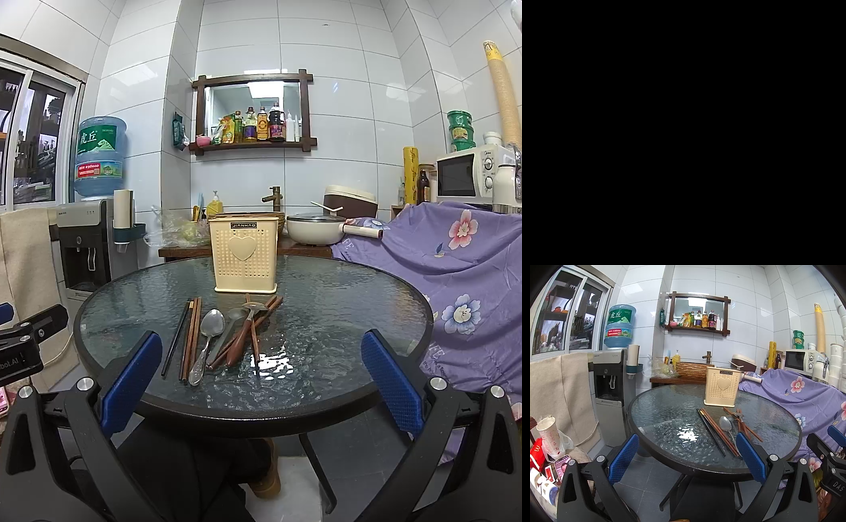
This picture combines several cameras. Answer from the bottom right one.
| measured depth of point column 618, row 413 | 89cm |
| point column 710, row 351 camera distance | 137cm |
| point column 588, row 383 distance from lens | 77cm |
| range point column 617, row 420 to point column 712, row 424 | 90cm |
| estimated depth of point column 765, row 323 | 118cm |
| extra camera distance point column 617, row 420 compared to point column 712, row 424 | 57cm |
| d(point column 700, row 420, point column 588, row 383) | 99cm |
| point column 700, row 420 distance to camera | 38cm |
